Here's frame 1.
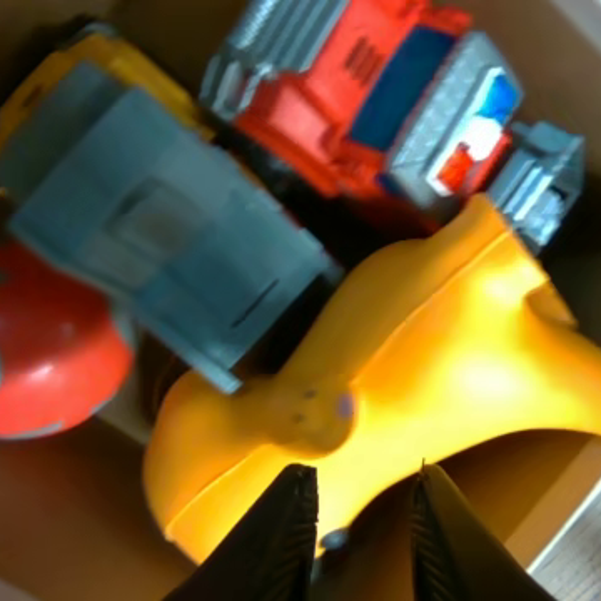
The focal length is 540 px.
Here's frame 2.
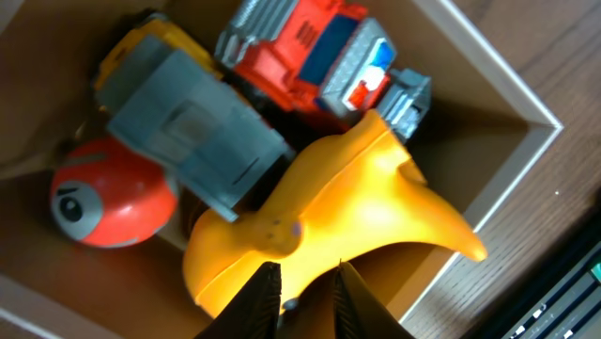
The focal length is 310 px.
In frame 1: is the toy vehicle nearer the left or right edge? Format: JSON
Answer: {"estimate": "left"}
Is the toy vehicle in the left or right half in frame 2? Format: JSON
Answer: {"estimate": "left"}
